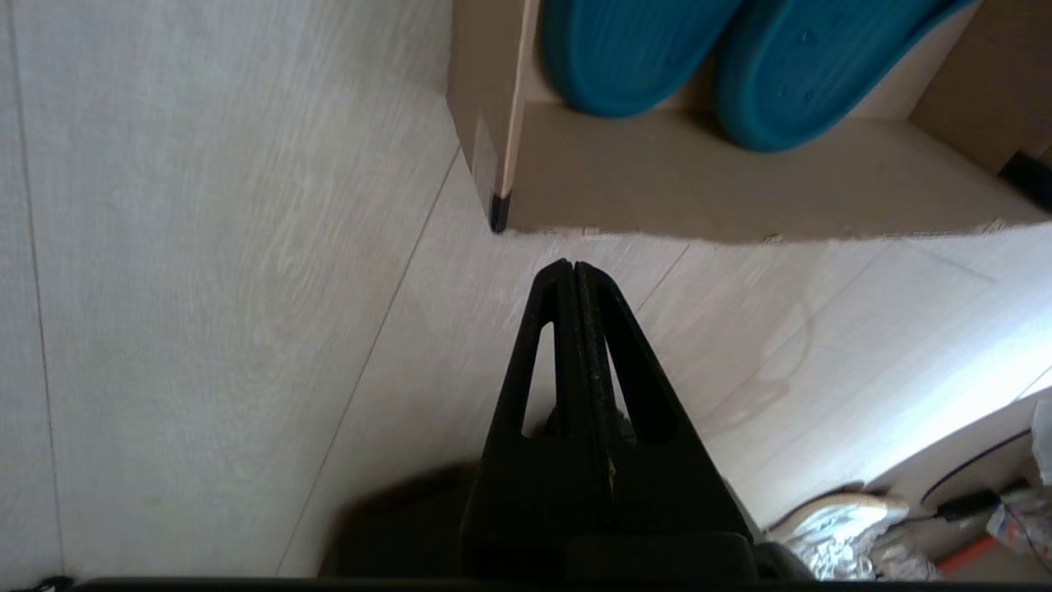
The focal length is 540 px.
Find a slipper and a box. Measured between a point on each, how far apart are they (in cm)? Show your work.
Slipper: pixel (626, 48), depth ≈ 26.4 cm
Box: pixel (648, 173), depth ≈ 26.1 cm
Offset across the image ≈ 6.4 cm
Depth offset = 26.4 − 26.1 = 0.3 cm
Total distance = √(offset across the image² + depth offset²) = √(6.4² + 0.3²) = 6.4 cm
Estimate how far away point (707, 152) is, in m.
0.286
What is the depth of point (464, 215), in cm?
34.1
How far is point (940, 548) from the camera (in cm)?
121.9
